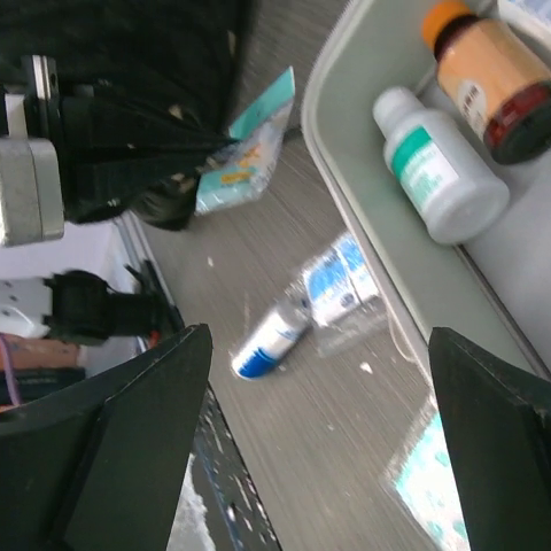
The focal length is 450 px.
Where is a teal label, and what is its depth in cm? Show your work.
Location: (419, 165)
Opposite edges: (401, 182), (442, 153)
Apparent span = √((442 − 401)² + (182 − 153)²) = 50 px
Physical span ≈ 2.8 cm
Depth = focal length × physical span ÷ apparent span = 450 × 2.8 ÷ 50 = 25.2 cm
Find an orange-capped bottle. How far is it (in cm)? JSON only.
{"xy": [509, 96], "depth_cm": 20.5}
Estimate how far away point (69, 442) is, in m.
0.068
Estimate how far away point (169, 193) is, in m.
0.523
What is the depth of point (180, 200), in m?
0.547
